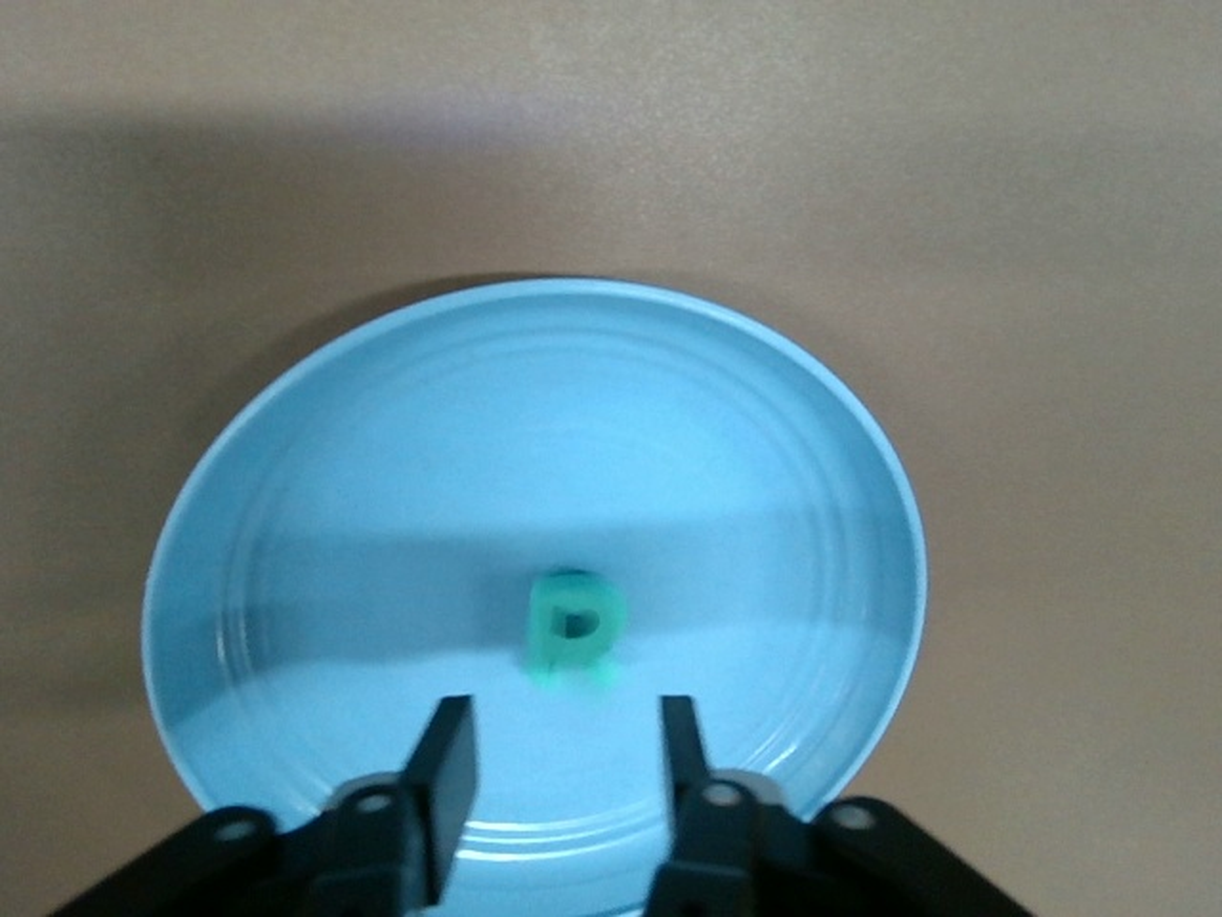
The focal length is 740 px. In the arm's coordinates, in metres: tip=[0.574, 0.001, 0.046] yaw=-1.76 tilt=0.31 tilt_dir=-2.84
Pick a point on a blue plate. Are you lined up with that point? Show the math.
Blue plate: at (493, 438)
Going straight down, the gripper lands at: (552, 630)
Error right in the image ≈ -0.011 m
Error up in the image ≈ 0.054 m
Image right, in the arm's axes = (cos(yaw), sin(yaw)) = (cos(-1.76), sin(-1.76)) = (-0.188, -0.982)
Image up, in the arm's axes = (-sin(yaw), cos(yaw)) = (0.982, -0.188)
Move = error right × image right + error up × image up = -0.011 × (-0.188, -0.982) + 0.054 × (0.982, -0.188) = (0.055, 0.001) m
New position = tip + move = (0.574, 0.001) + (0.055, 0.001) = (0.629, 0.002) m
Length of the move = √(0.055² + 0.001²) = 0.055 m
Lined up (within 0.02 m)? 0.055 ≥ 0.02, so no
